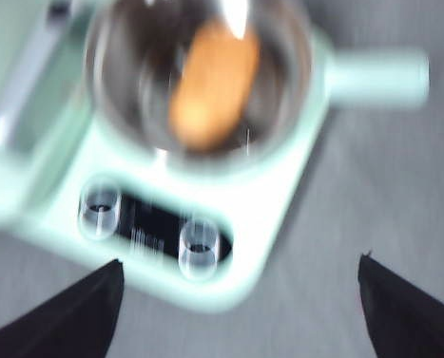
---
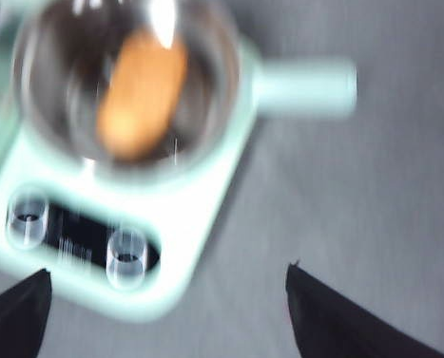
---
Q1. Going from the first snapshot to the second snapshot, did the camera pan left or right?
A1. Right

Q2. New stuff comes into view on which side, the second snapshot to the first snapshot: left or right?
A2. Left

